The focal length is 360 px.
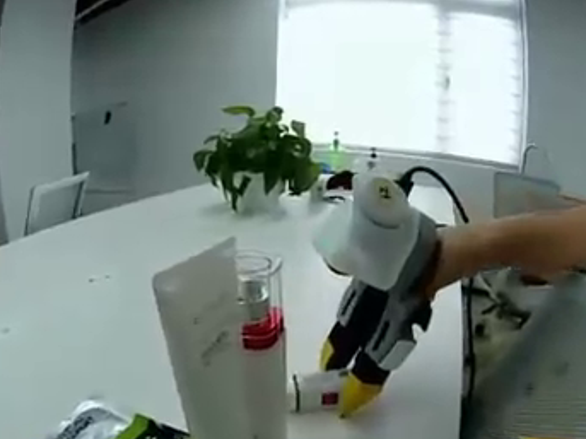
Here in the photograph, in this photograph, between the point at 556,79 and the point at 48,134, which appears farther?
the point at 48,134

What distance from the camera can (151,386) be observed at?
0.319 metres

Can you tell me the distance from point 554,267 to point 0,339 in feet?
2.187

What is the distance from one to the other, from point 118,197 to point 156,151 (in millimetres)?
659

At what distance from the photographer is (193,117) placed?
9.168 feet

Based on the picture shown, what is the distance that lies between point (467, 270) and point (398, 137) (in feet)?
7.466

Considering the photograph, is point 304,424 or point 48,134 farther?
point 48,134

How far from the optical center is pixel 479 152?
2184 mm

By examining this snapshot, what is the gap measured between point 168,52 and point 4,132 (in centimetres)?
149.5

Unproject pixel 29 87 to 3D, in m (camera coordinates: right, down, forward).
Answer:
(-1.981, -1.114, 2.103)

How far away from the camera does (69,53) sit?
2.384 m

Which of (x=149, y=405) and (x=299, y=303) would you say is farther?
(x=299, y=303)

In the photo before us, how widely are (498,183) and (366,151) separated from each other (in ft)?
3.411

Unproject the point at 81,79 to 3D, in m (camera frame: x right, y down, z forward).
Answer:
(-2.194, -1.577, 3.150)

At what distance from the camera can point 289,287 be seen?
0.571m

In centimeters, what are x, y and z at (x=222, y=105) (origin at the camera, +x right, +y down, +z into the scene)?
(-53.8, -90.6, 269.8)

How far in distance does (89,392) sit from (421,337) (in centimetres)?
39.8

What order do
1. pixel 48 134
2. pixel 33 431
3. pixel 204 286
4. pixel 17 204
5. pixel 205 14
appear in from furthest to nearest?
1. pixel 205 14
2. pixel 48 134
3. pixel 17 204
4. pixel 33 431
5. pixel 204 286

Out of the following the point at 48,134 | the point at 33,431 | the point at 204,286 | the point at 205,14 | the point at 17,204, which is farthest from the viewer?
the point at 205,14

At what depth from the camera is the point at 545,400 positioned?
0.203 m

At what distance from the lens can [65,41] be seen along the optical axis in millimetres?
2318

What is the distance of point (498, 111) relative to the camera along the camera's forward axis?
2.074 meters

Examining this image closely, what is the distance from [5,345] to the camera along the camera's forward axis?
1.173 feet
